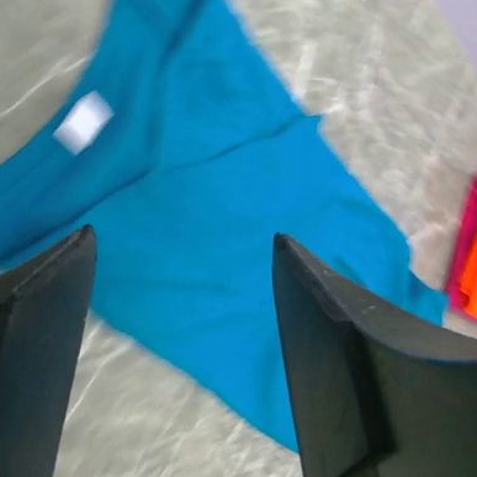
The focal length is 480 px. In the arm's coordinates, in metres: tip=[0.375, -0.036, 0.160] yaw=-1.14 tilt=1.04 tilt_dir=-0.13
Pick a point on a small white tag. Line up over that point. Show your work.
Small white tag: pixel (89, 114)
Where the gripper would land: (9, 203)
Error right in the image ≈ 0.045 m
Error up in the image ≈ 0.051 m
Image right, in the arm's axes = (cos(yaw), sin(yaw)) = (cos(-1.14), sin(-1.14)) = (0.418, -0.909)
Image up, in the arm's axes = (-sin(yaw), cos(yaw)) = (0.909, 0.418)
Move = error right * image right + error up * image up = 0.045 * (0.418, -0.909) + 0.051 * (0.909, 0.418) = (0.065, -0.020) m
Goal = tip + move = (0.375, -0.036) + (0.065, -0.020) = (0.440, -0.056) m
Length of the move = sqrt(0.065^2 + (-0.020)^2) = 0.068 m
Lined up to begin with (within 0.02 m)? 0.068 >= 0.02, so no
